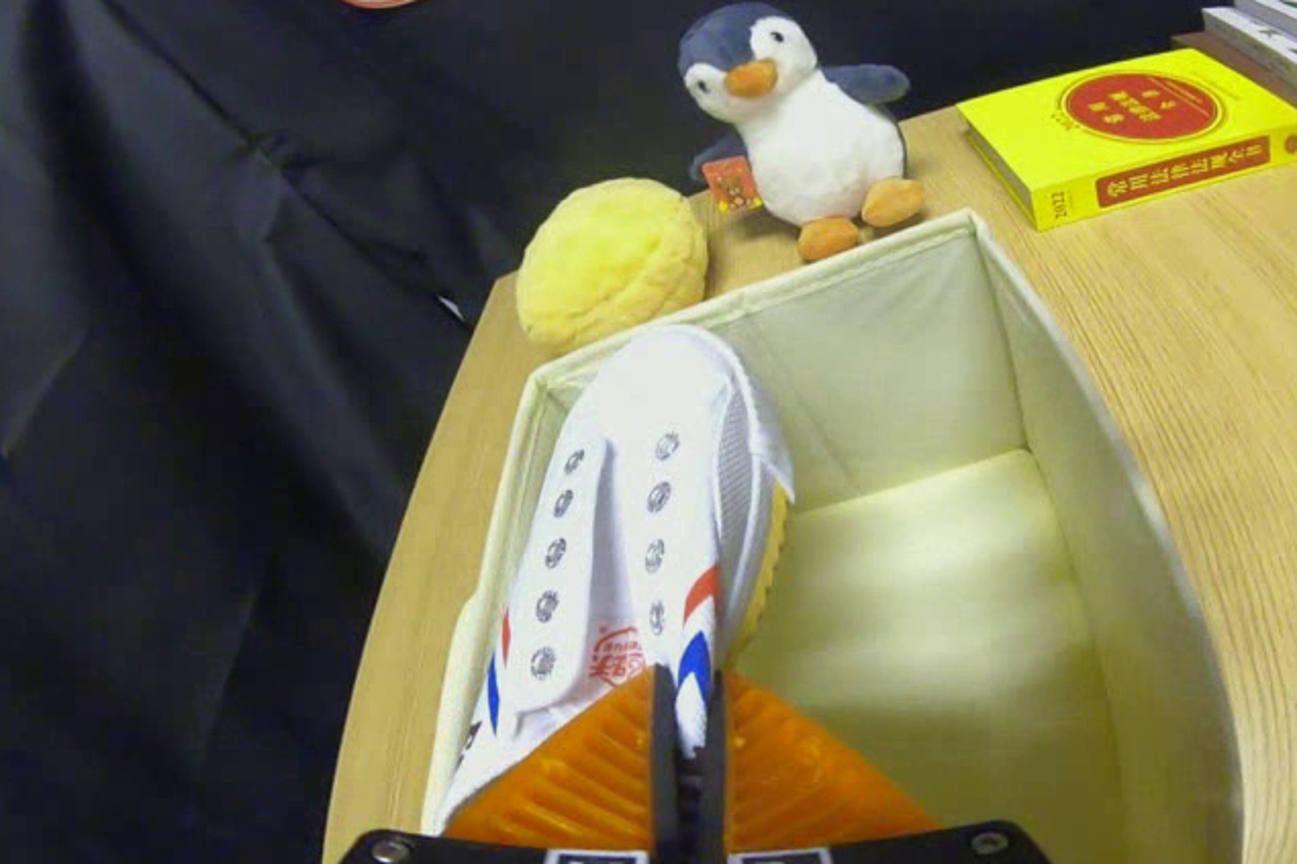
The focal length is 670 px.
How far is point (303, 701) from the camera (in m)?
0.706
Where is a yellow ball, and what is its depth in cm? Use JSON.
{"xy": [613, 268], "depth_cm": 48.4}
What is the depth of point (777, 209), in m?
0.513
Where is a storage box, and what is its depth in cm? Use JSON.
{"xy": [985, 636], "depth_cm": 26.8}
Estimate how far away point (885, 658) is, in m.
0.286
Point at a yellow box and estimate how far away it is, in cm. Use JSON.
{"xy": [1130, 131], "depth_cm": 38.9}
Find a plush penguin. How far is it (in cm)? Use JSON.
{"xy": [822, 146], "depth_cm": 46.1}
